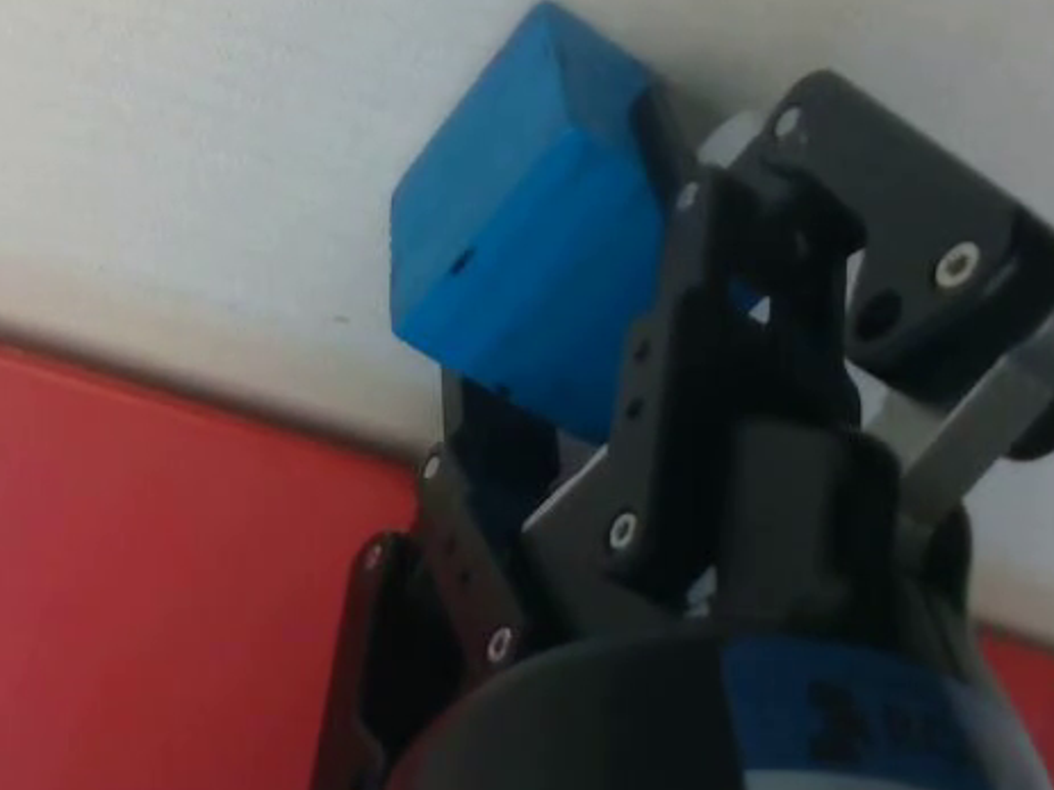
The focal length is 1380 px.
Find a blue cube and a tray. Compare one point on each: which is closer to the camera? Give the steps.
Blue cube: at (542, 249), depth ≈ 21.9 cm
Tray: at (7, 613), depth ≈ 34.1 cm
Compare the depths: 21.9 < 34.1
Answer: blue cube
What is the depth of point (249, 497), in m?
0.323
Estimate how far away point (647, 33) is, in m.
0.257
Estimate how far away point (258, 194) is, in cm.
27.5
